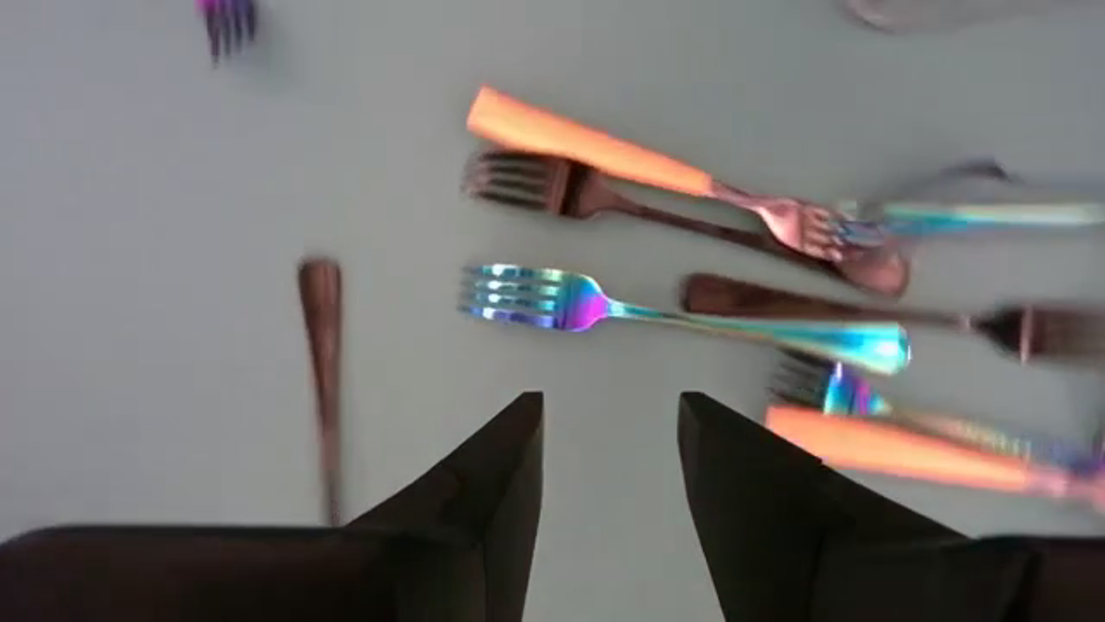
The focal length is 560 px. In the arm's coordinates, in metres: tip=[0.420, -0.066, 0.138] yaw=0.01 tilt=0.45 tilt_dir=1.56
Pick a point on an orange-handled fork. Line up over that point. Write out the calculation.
Orange-handled fork: at (594, 147)
Where the gripper would land: (578, 390)
Gap right in the image ≈ 0.007 m
Gap up in the image ≈ 0.105 m
Image right, in the arm's axes = (cos(yaw), sin(yaw)) = (cos(0.01), sin(0.01)) = (1.000, 0.010)
Image up, in the arm's axes = (-sin(yaw), cos(yaw)) = (-0.010, 1.000)
Move = gap right × image right + gap up × image up = 0.007 × (1.000, 0.010) + 0.105 × (-0.010, 1.000) = (0.006, 0.105) m
New position = tip + move = (0.420, -0.066) + (0.006, 0.105) = (0.426, 0.039) m
Distance to move = √(0.006² + 0.105²) = 0.105 m
Lined up before moving (within 0.02 m)? 0.105 ≥ 0.02, so no
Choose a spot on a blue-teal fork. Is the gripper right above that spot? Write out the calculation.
Blue-teal fork: at (672, 318)
Where the gripper would land: (578, 390)
Gap right in the image ≈ 0.041 m
Gap up in the image ≈ 0.032 m
Image right, in the arm's axes = (cos(yaw), sin(yaw)) = (cos(0.01), sin(0.01)) = (1.000, 0.010)
Image up, in the arm's axes = (-sin(yaw), cos(yaw)) = (-0.010, 1.000)
Move = gap right × image right + gap up × image up = 0.041 × (1.000, 0.010) + 0.032 × (-0.010, 1.000) = (0.041, 0.032) m
New position = tip + move = (0.420, -0.066) + (0.041, 0.032) = (0.461, -0.034) m
Distance to move = √(0.041² + 0.032²) = 0.052 m
Lined up (within 0.02 m)? 0.052 ≥ 0.02, so no
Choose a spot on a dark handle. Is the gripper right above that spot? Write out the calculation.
Dark handle: at (320, 374)
Where the gripper would land: (578, 390)
Gap right in the image ≈ -0.116 m
Gap up in the image ≈ 0.007 m
Image right, in the arm's axes = (cos(yaw), sin(yaw)) = (cos(0.01), sin(0.01)) = (1.000, 0.010)
Image up, in the arm's axes = (-sin(yaw), cos(yaw)) = (-0.010, 1.000)
Move = gap right × image right + gap up × image up = -0.116 × (1.000, 0.010) + 0.007 × (-0.010, 1.000) = (-0.116, 0.006) m
New position = tip + move = (0.420, -0.066) + (-0.116, 0.006) = (0.304, -0.060) m
Distance to move = √((-0.116)² + 0.006²) = 0.116 m
Lined up (within 0.02 m)? 0.116 ≥ 0.02, so no
